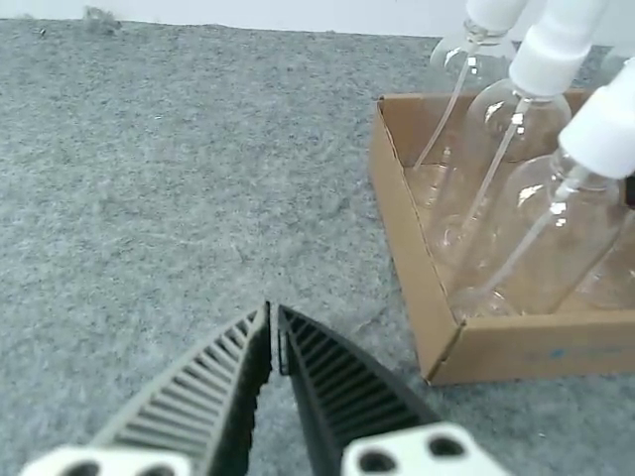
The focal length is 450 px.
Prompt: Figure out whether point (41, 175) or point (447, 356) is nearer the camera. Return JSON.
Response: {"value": "point (447, 356)"}

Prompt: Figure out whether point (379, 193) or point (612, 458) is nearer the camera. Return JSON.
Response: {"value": "point (612, 458)"}

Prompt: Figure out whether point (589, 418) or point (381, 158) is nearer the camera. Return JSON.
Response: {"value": "point (589, 418)"}

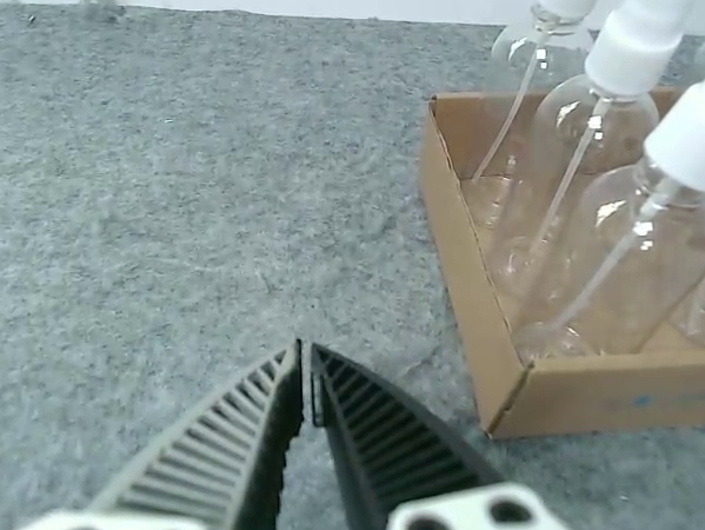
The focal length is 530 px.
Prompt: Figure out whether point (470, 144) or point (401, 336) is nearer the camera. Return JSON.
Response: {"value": "point (401, 336)"}

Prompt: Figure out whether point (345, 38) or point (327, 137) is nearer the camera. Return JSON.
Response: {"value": "point (327, 137)"}

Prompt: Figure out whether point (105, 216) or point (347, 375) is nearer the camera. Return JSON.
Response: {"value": "point (347, 375)"}

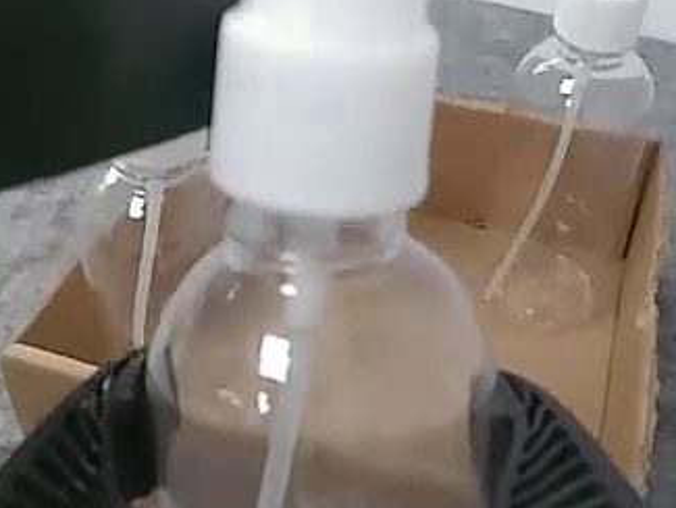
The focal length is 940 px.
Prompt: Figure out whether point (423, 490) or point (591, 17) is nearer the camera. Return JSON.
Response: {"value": "point (423, 490)"}

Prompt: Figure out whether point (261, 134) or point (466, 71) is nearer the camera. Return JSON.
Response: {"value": "point (261, 134)"}

